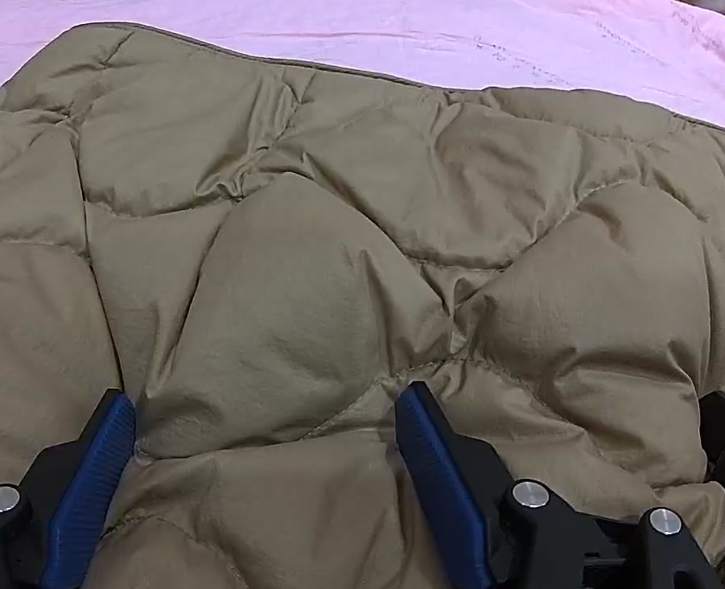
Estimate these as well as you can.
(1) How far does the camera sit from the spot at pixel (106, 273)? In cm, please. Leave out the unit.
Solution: 12
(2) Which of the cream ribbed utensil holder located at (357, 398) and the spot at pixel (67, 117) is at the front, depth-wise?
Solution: not in view
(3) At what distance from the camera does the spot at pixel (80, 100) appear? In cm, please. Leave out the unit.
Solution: 15
